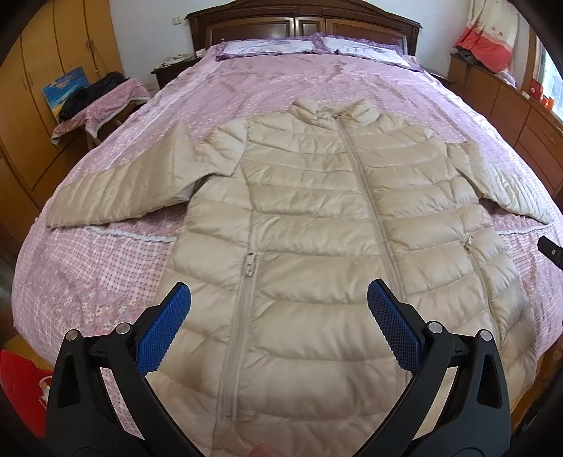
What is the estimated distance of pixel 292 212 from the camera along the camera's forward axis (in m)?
0.220

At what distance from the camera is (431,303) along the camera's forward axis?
14.3 centimetres

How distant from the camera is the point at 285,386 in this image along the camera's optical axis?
0.383ft

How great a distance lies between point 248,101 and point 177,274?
0.461m

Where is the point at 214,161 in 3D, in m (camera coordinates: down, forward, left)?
(-0.083, 0.267, 0.084)

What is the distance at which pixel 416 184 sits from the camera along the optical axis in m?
0.233

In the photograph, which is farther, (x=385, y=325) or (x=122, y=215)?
(x=122, y=215)

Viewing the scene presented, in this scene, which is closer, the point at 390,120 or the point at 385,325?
the point at 385,325

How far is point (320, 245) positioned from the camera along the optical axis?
0.193 metres

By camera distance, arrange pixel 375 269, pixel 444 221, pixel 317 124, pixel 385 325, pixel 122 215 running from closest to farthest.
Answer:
pixel 385 325, pixel 375 269, pixel 444 221, pixel 122 215, pixel 317 124

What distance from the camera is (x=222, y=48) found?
111.0cm

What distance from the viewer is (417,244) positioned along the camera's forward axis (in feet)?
0.604

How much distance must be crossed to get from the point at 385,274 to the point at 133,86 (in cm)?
181.5

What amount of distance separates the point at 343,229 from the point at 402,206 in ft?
0.276

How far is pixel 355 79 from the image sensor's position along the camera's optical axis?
60.0cm

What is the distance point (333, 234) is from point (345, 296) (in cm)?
6.4

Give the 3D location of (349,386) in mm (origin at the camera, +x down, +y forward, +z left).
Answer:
(115, 112, -51)

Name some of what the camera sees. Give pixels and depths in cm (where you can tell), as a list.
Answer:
- bed [141, 267]: 20.3 cm
- wooden headboard [302, 20]
